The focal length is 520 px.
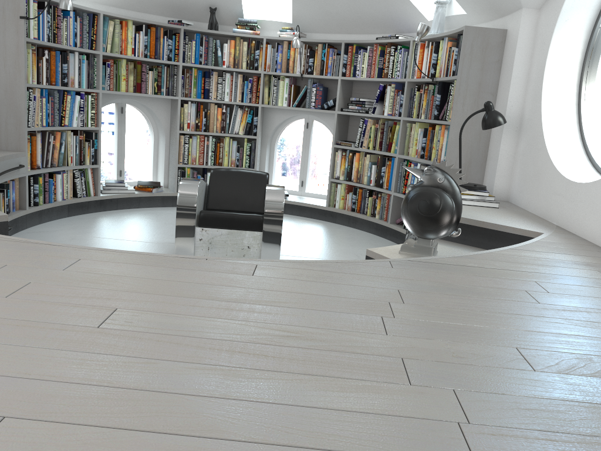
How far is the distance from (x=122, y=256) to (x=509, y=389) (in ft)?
4.49

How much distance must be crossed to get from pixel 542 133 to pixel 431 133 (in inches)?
52.2

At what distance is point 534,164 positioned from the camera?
3.76 m

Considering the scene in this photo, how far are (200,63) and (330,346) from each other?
5.22 m

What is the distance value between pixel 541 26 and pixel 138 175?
75.0 ft

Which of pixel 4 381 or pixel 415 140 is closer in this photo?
pixel 4 381

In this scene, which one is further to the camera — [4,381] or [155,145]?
[155,145]

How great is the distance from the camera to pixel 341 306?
5.33ft

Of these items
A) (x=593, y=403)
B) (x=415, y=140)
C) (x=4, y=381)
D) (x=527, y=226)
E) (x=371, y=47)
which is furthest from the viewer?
(x=371, y=47)

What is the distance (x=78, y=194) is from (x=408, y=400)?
496 centimetres

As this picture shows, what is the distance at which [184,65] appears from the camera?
587 centimetres

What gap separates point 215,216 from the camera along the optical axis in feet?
13.2

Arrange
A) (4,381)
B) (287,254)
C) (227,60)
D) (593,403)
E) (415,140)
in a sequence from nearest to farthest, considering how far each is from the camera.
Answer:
(4,381)
(593,403)
(287,254)
(415,140)
(227,60)

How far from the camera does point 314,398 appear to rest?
110 centimetres

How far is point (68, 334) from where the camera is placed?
4.20 ft

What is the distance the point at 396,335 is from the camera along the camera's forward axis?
1.45m

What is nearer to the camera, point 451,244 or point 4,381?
point 4,381

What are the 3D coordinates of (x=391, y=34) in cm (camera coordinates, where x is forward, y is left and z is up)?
(575, -101, 194)

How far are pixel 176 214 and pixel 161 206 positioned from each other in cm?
223

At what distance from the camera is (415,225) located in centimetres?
286

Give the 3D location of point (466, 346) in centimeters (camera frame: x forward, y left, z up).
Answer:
(141, -45, -37)

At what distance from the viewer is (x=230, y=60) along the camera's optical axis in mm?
6034

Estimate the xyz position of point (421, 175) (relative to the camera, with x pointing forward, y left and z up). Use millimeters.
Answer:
(2910, -678, 193)
